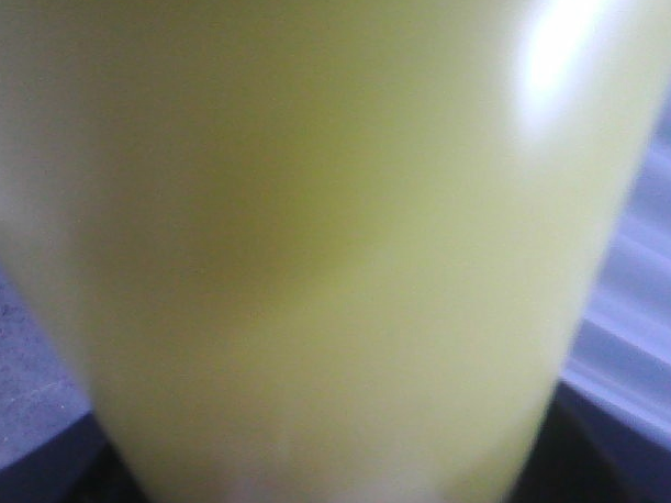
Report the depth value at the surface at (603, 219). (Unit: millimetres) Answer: About 153mm.
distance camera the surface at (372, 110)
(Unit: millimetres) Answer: About 65mm.
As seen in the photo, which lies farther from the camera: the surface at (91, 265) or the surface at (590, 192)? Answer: The surface at (590, 192).
